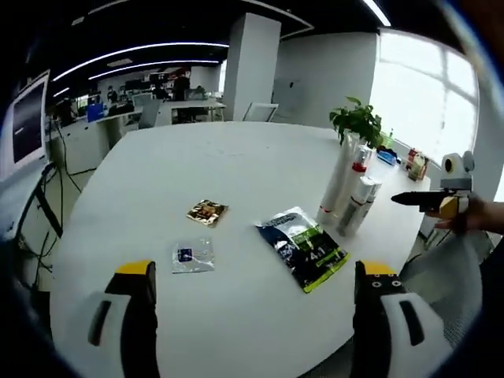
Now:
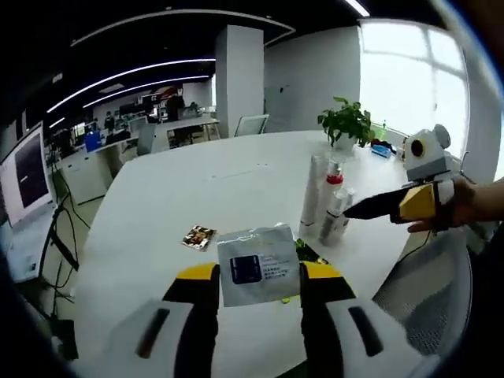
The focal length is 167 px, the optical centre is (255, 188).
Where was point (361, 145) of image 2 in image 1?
[370, 147]
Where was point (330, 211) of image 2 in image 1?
[355, 198]
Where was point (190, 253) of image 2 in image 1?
[197, 228]
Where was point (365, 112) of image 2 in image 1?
[376, 116]
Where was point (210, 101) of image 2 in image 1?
[217, 87]
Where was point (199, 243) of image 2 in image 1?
[208, 218]
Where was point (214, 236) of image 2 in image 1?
[226, 212]
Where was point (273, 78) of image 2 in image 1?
[285, 72]
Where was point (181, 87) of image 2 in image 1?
[189, 70]
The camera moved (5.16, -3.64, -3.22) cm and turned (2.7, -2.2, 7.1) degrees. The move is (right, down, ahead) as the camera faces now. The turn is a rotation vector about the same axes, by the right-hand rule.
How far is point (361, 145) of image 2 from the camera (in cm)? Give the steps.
Same point in image 1: (370, 147)
Lens distortion: too large to triangulate
Depth by eye: about 90.1 cm
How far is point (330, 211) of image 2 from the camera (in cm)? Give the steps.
Same point in image 1: (355, 198)
Lens distortion: too large to triangulate
Depth by eye: about 28.7 cm
